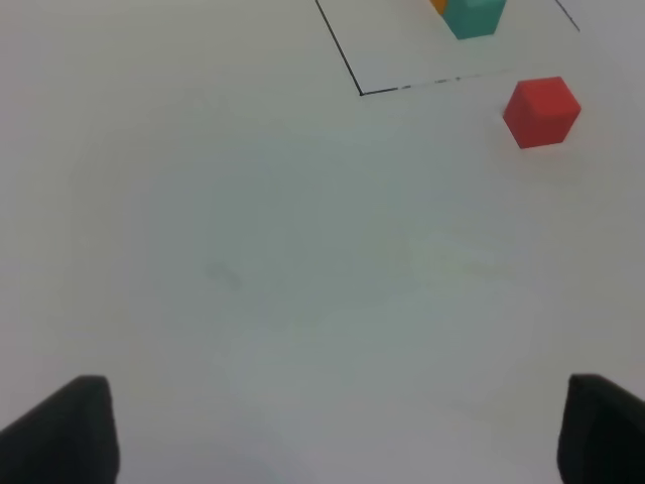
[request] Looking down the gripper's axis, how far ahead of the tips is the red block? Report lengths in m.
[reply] 0.376 metres
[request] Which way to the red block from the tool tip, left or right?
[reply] right
